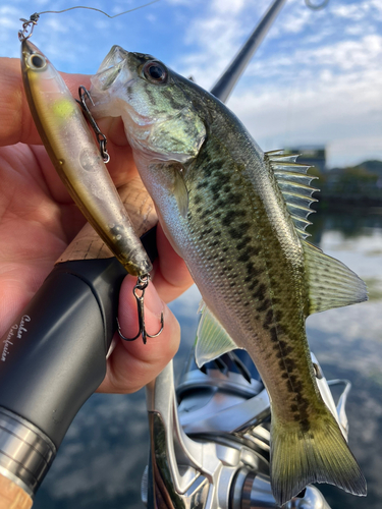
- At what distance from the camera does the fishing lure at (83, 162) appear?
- 12.6 centimetres
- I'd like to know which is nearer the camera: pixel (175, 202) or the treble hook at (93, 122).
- the treble hook at (93, 122)
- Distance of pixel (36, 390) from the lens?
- 11.4 centimetres
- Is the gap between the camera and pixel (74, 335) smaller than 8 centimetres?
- no
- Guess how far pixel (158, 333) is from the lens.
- 16.4 centimetres
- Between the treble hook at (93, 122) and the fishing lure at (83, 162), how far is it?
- 1.4 centimetres
